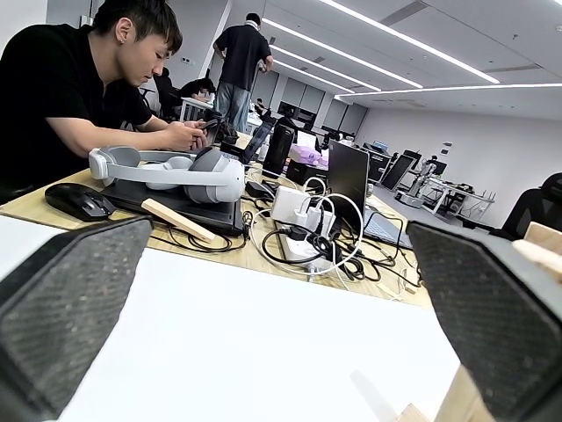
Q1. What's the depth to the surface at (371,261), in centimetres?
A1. 67.2 centimetres

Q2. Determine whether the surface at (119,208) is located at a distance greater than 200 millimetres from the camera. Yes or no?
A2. yes

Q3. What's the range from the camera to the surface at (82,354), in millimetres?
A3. 61 millimetres

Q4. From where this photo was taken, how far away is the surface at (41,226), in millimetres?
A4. 370 millimetres

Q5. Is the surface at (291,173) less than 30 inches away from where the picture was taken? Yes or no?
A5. no

